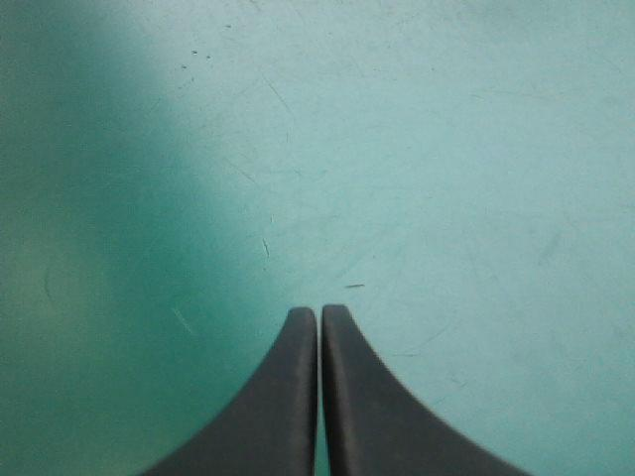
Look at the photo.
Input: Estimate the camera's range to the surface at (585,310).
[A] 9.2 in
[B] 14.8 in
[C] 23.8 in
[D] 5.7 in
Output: A
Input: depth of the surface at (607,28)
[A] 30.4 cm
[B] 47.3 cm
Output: A
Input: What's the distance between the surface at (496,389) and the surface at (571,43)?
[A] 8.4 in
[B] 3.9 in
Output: A
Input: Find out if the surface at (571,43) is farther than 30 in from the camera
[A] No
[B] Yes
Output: A
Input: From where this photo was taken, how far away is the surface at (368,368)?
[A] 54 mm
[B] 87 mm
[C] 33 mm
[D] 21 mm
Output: B
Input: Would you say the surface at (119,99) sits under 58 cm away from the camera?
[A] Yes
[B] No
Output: A
